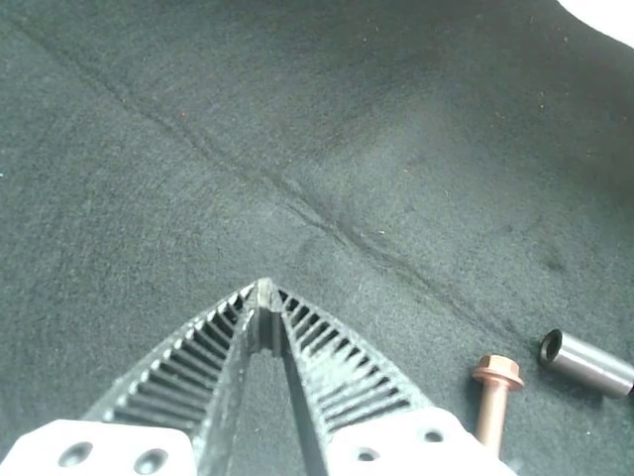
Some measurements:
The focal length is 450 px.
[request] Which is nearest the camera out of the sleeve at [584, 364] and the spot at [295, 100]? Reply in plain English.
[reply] I'd say the sleeve at [584, 364].
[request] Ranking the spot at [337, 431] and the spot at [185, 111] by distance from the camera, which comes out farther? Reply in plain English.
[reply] I'd go with the spot at [185, 111].
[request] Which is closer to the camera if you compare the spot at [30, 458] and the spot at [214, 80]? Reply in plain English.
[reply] I'd say the spot at [30, 458].
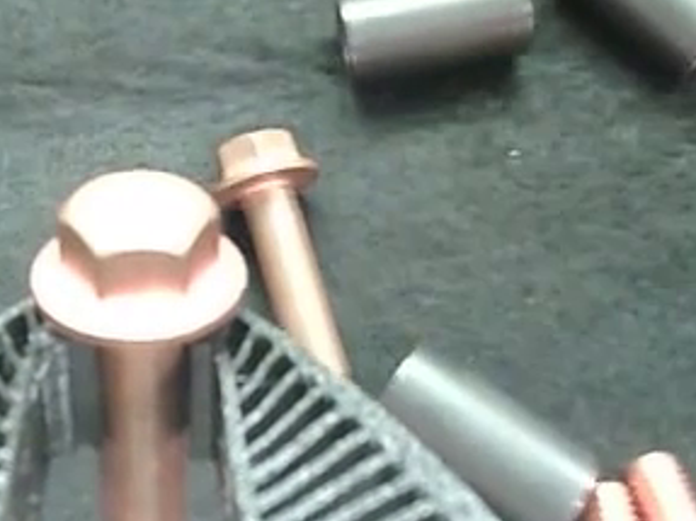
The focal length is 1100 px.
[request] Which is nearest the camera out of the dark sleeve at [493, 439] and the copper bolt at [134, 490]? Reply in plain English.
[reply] I'd say the copper bolt.
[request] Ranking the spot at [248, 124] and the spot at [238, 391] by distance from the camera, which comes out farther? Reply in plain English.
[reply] I'd go with the spot at [248, 124].
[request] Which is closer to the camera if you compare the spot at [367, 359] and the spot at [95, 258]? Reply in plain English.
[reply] I'd say the spot at [95, 258].
